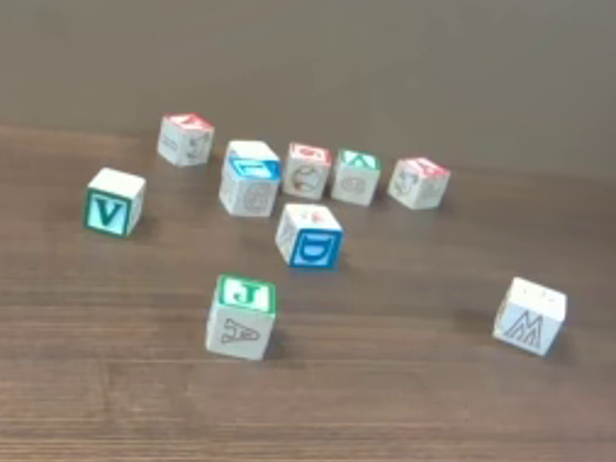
the spot at x=278, y=361 distance to camera (centimetres)	41.4
the spot at x=541, y=417 → the spot at x=597, y=370 length (centimetres)	7.2
the spot at x=234, y=103 camera range (centimetres)	63.2
nearer to lens (the spot at x=500, y=314 / the spot at x=371, y=25)	spot at x=500, y=314
nearer of the spot at x=342, y=380 and the spot at x=597, y=370	spot at x=342, y=380
depth reading for the spot at x=541, y=417 (centimetres)	43.7
